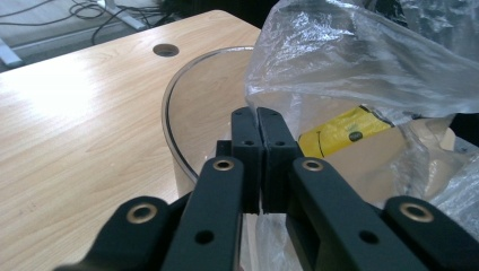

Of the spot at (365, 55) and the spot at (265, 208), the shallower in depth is the spot at (265, 208).
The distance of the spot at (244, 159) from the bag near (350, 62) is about 10 centimetres.
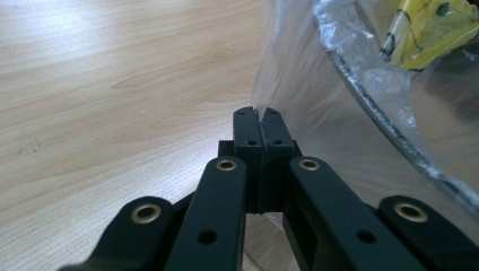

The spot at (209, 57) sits 29 centimetres from the camera.
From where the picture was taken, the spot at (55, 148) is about 18 centimetres away.
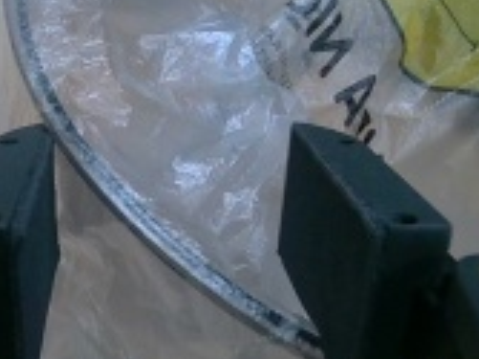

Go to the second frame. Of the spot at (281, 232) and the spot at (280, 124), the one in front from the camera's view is the spot at (280, 124).
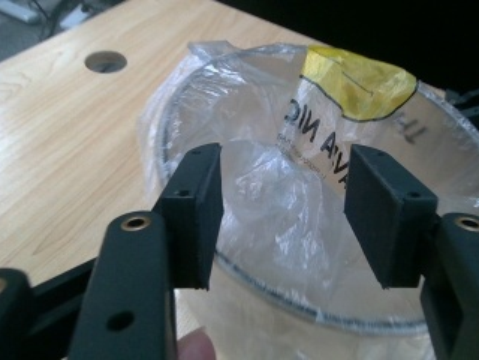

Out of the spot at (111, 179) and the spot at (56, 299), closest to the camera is the spot at (56, 299).
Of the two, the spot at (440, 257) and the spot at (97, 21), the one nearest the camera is the spot at (440, 257).
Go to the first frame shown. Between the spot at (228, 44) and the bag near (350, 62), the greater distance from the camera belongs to the spot at (228, 44).
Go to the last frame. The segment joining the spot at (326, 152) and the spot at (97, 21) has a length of 44 centimetres.
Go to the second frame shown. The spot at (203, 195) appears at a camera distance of 6 centimetres.
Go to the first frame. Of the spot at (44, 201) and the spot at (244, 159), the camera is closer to the spot at (244, 159).
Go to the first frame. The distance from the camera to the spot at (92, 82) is 38 centimetres.
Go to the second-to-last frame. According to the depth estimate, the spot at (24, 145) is 10 centimetres from the camera.
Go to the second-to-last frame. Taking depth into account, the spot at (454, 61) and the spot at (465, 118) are 2 centimetres apart.
